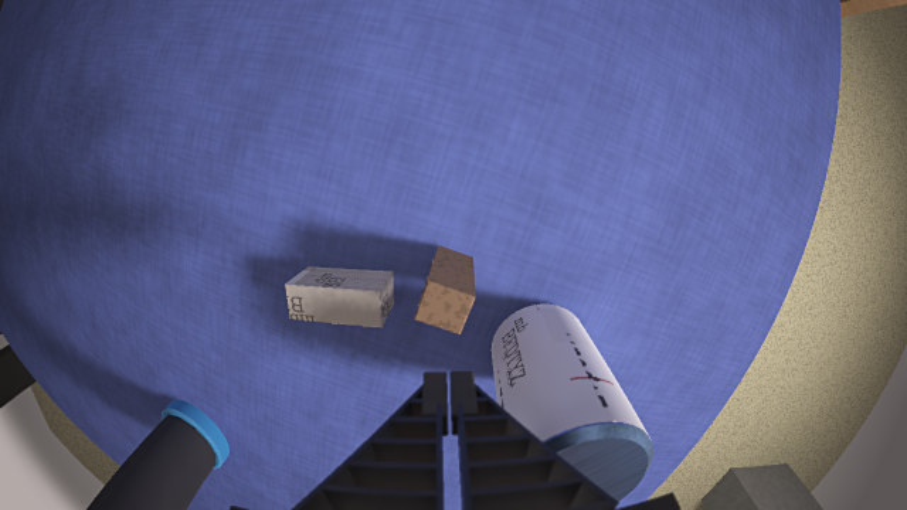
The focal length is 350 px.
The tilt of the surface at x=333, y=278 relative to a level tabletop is 90 degrees.
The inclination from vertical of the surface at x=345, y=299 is 90 degrees.
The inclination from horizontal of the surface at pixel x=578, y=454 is 0 degrees.
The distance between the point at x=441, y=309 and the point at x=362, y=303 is 6 centimeters.
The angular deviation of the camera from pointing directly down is 16 degrees.
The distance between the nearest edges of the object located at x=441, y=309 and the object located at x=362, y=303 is 2 centimeters.
